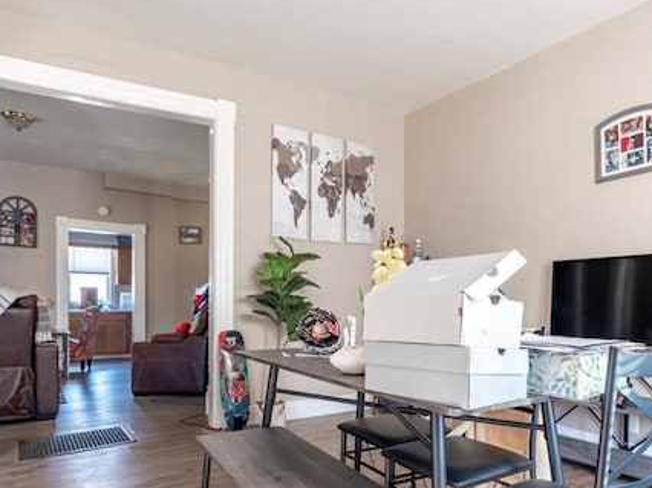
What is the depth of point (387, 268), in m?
1.85
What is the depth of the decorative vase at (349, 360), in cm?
162.6
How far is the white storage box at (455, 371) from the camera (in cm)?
117.9
